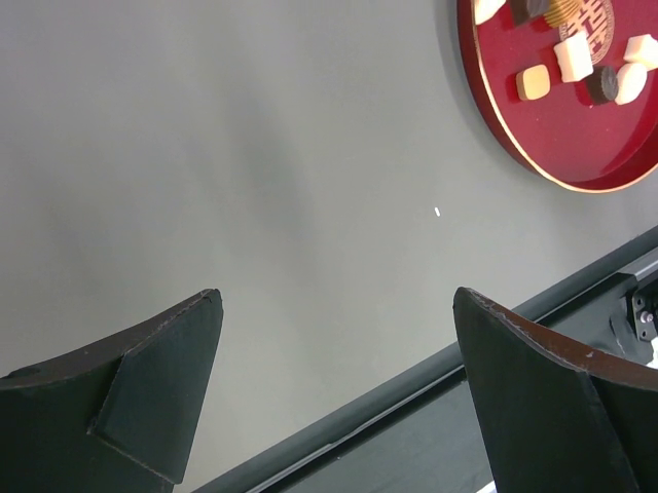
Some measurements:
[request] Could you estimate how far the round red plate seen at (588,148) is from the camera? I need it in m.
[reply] 0.385 m
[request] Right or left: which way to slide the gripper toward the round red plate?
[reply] right
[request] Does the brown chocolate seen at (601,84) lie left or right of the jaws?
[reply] right
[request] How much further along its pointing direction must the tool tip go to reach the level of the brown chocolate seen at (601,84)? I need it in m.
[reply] 0.264 m
